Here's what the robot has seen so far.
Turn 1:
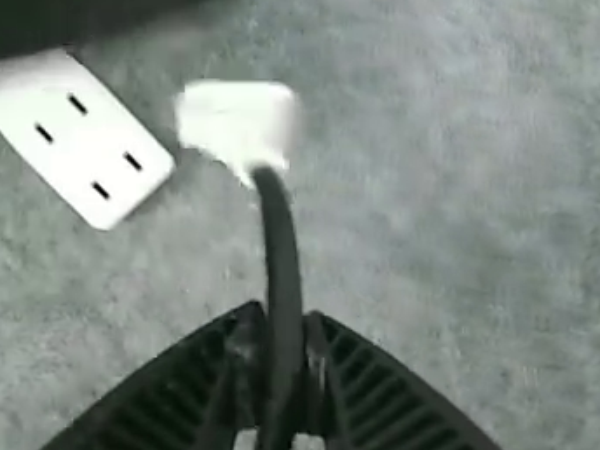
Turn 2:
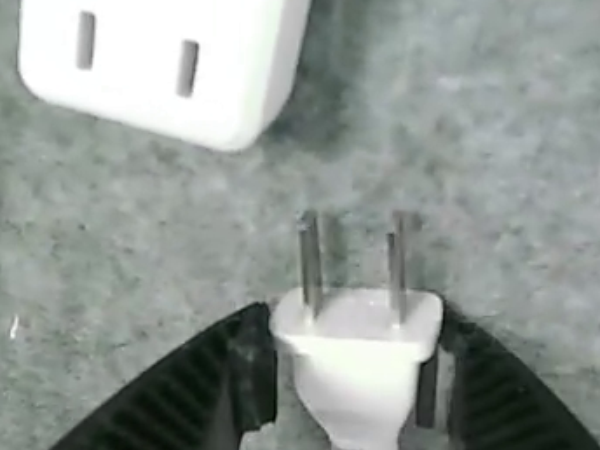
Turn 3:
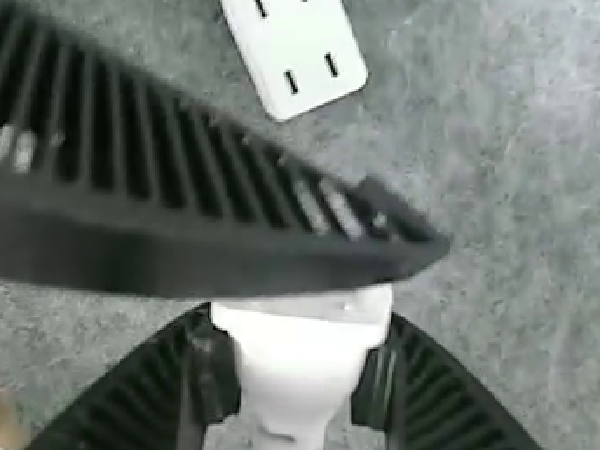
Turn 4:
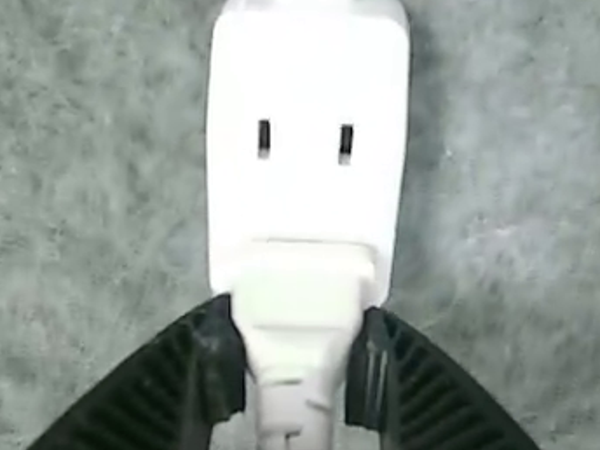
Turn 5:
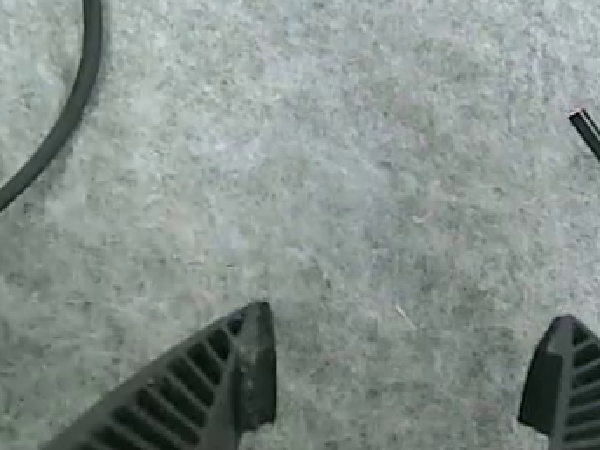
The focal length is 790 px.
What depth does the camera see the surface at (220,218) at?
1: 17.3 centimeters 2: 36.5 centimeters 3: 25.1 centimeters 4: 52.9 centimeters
1
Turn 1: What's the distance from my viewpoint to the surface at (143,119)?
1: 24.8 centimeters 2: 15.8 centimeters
1
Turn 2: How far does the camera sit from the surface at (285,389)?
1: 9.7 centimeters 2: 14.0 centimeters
2
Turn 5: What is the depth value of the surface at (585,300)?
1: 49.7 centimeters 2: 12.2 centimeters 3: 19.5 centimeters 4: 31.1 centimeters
3
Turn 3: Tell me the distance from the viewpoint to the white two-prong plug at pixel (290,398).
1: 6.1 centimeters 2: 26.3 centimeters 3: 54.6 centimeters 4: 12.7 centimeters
4
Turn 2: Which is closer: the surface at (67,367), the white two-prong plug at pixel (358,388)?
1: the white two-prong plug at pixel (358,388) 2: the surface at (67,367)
1
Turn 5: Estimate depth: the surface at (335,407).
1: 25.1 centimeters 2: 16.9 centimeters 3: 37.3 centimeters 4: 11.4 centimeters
2
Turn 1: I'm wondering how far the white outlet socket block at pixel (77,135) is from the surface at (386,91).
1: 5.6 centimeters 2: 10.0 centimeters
2
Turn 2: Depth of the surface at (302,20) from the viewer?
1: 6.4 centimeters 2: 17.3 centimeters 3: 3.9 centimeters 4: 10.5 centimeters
4
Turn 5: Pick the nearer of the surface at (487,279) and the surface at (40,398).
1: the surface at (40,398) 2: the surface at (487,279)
1
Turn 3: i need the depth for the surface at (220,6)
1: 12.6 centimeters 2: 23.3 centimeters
2
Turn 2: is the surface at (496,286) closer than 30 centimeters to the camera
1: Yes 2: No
1
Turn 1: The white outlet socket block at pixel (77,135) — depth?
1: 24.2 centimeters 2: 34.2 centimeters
1
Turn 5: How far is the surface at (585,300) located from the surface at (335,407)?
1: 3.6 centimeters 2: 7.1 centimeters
2
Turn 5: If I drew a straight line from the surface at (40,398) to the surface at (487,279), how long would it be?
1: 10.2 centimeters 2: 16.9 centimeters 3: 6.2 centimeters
1
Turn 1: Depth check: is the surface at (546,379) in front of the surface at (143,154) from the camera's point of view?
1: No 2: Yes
1
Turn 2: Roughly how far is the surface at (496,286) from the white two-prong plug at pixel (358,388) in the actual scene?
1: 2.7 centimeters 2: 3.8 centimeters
1
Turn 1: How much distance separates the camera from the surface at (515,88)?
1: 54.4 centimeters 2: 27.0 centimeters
2
